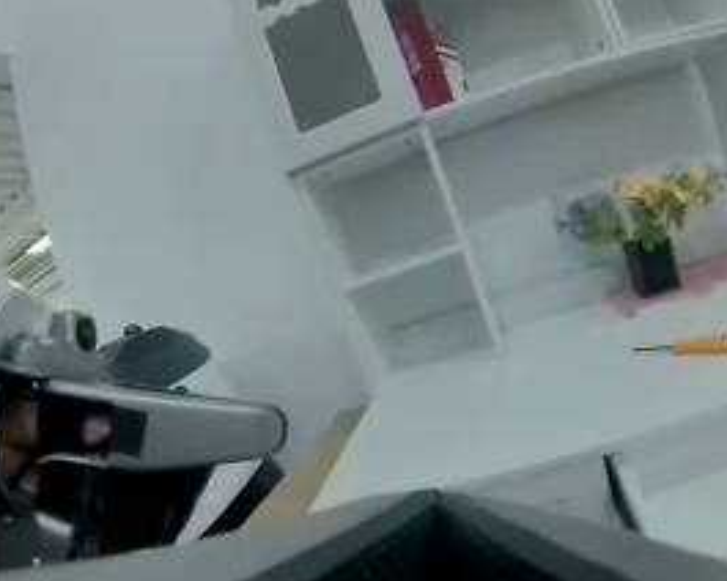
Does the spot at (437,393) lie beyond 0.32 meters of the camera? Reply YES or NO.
YES.
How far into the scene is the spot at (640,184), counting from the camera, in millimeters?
Approximately 631 millimeters.
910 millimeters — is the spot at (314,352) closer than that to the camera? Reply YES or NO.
NO.
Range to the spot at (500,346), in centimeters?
Approximately 81.0 centimeters.
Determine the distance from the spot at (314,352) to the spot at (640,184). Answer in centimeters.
Approximately 91.9 centimeters.
